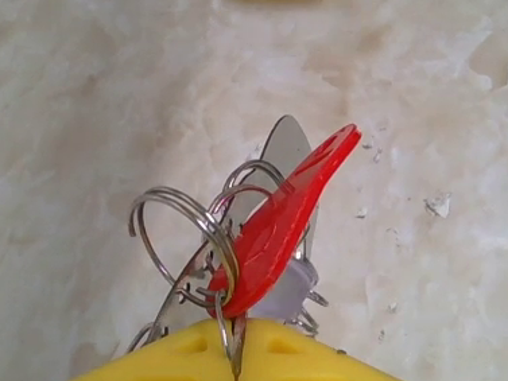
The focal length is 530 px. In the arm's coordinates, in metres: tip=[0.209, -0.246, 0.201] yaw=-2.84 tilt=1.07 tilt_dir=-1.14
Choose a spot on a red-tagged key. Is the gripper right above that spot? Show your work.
Red-tagged key: pixel (267, 238)
Where the gripper would land: (238, 348)
Gap right in the image ≈ 0.007 m
Gap up in the image ≈ 0.016 m
Image right, in the arm's axes = (cos(yaw), sin(yaw)) = (cos(-2.84), sin(-2.84)) = (-0.955, -0.297)
Image up, in the arm's axes = (-sin(yaw), cos(yaw)) = (0.297, -0.955)
Move = gap right × image right + gap up × image up = 0.007 × (-0.955, -0.297) + 0.016 × (0.297, -0.955) = (-0.002, -0.017) m
Target = tip + move = (0.209, -0.246) + (-0.002, -0.017) = (0.207, -0.263) m
Distance to move = √((-0.002)² + (-0.017)²) = 0.017 m
Lined up (within 0.02 m)? 0.017 < 0.02, so yes
